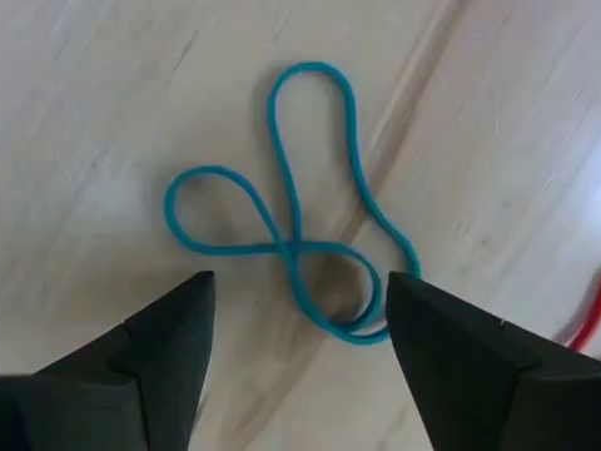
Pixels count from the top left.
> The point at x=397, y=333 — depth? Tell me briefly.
The distance between the lens and the point at x=397, y=333 is 10.1 centimeters.
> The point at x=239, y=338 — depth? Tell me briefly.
The distance between the lens and the point at x=239, y=338 is 10.8 centimeters.
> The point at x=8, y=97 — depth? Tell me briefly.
The distance between the lens and the point at x=8, y=97 is 8.9 centimeters.
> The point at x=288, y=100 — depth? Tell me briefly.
The distance between the lens and the point at x=288, y=100 is 10.5 centimeters.
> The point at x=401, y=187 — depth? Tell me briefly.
The distance between the lens and the point at x=401, y=187 is 11.5 centimeters.
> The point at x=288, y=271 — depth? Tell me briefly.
The distance between the lens and the point at x=288, y=271 is 10.9 centimeters.
